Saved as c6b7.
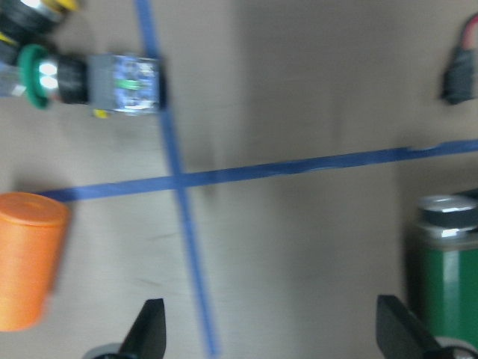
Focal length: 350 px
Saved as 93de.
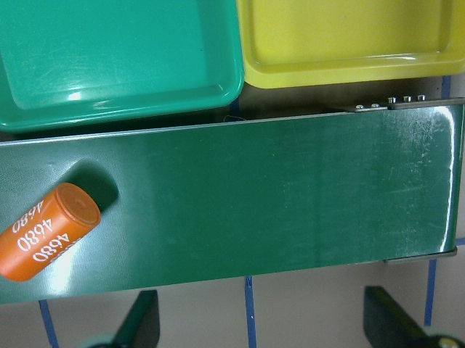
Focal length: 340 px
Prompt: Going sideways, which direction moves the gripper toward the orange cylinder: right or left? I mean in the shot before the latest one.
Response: left

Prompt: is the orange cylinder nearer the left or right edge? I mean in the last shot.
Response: left

